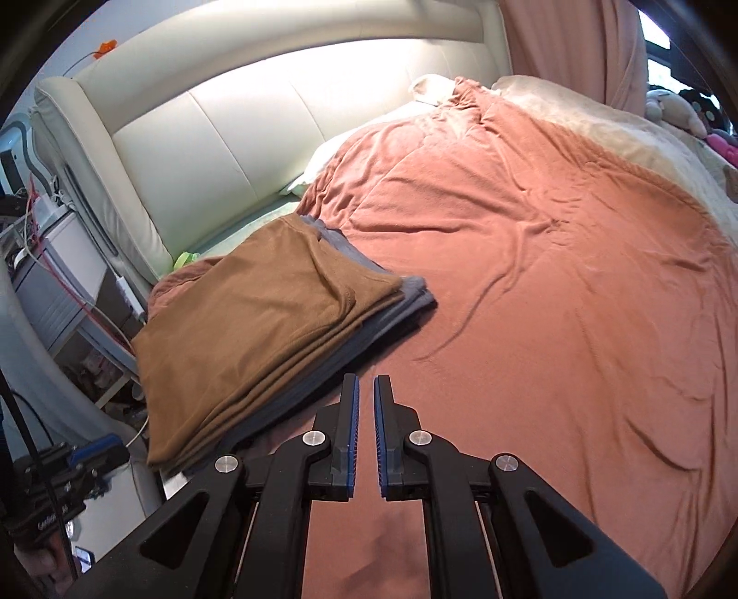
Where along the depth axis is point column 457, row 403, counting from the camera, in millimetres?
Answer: I'd estimate 214 mm.
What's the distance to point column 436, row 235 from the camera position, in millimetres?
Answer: About 380 mm from the camera.
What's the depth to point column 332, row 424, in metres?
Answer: Estimated at 0.086 m.
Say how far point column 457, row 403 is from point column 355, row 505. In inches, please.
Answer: About 4.4 in.
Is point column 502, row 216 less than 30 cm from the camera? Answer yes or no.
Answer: No.
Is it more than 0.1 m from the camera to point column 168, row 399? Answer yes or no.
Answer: Yes.
